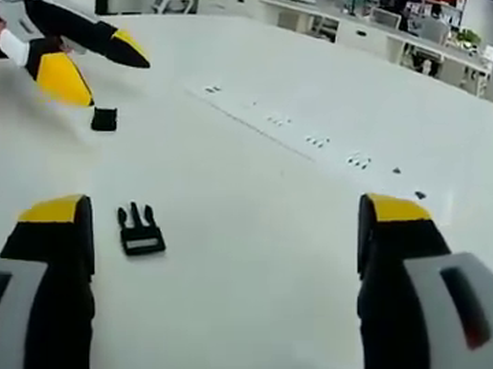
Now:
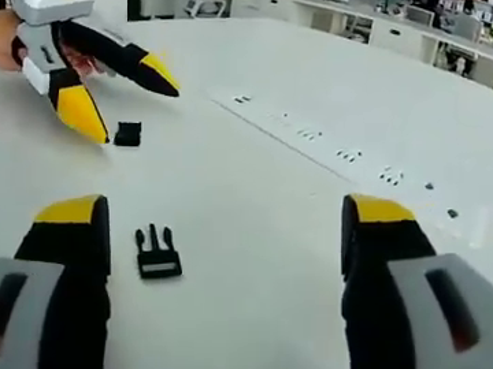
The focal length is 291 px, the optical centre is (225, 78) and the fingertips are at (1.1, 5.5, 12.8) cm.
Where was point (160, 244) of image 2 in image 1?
[142, 221]
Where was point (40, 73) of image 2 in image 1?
[19, 42]
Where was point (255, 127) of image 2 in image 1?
[226, 115]
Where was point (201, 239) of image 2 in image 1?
[186, 221]
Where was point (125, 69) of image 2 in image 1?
[96, 44]
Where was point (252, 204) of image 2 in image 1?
[229, 185]
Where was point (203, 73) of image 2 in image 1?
[173, 63]
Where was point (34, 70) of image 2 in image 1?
[13, 40]
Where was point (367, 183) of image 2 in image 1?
[338, 168]
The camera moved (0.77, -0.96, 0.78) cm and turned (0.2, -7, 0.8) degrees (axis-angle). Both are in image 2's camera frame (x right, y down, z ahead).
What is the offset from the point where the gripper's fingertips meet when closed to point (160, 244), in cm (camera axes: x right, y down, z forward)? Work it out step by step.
In image 1: (142, 221)
Lens distortion: too large to triangulate
Estimated depth ≈ 13.0 cm
Right of the camera ≈ -3.4 cm
Down from the camera ≈ 8.6 cm
Offset = (right, down, depth) - fingertips = (-3.4, 8.6, 13.0) - (1.1, 5.5, 12.8) = (-4.5, 3.1, 0.2) cm
Between the fingers? no
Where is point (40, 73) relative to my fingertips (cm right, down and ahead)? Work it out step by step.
In image 1: (19, 42)
Lens distortion: too large to triangulate
Estimated depth ≈ 20.0 cm
Right of the camera ≈ -14.8 cm
Down from the camera ≈ -0.4 cm
Offset = (right, down, depth) - fingertips = (-14.8, -0.4, 20.0) - (1.1, 5.5, 12.8) = (-15.9, -5.9, 7.2) cm
Between the fingers? no
